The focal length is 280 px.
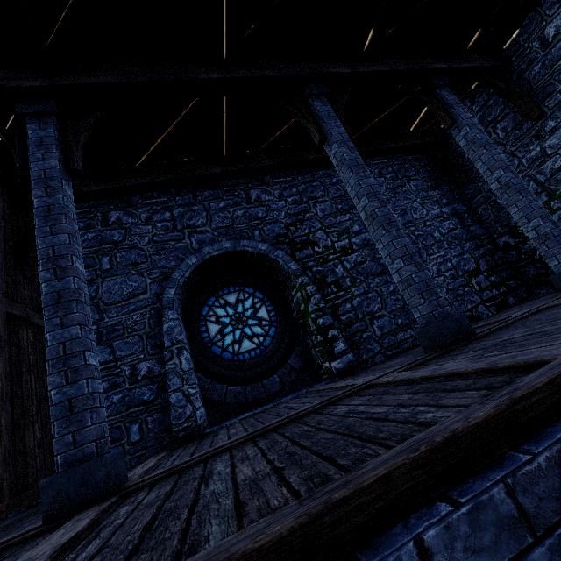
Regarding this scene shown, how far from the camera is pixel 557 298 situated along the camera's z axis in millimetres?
4516

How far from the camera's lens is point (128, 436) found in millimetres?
5082

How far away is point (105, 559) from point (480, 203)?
1079cm

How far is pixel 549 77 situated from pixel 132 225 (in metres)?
10.4

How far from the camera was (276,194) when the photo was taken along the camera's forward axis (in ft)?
26.0

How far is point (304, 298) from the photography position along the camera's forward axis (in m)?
6.62

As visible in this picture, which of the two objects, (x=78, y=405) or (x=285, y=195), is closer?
(x=78, y=405)

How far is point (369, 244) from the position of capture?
7801mm

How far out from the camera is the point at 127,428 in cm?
513

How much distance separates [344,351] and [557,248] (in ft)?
14.3

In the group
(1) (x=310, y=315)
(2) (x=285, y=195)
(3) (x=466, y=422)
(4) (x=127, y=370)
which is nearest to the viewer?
(3) (x=466, y=422)

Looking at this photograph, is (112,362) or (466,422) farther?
(112,362)

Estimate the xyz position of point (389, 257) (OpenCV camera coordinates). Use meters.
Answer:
(1.75, -0.37, 4.51)

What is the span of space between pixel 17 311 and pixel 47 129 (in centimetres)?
301

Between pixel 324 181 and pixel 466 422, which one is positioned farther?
pixel 324 181

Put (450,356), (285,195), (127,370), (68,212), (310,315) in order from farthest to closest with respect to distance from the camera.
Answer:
(285,195), (310,315), (127,370), (68,212), (450,356)

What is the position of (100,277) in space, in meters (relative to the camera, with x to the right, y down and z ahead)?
(-3.93, -0.07, 6.11)

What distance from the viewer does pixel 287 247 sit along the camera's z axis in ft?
23.9

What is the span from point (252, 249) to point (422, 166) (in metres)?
6.86

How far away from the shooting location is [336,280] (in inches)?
282

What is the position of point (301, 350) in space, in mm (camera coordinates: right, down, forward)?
(547, 1776, 7148)

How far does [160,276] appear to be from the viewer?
636cm

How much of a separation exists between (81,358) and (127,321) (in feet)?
9.98
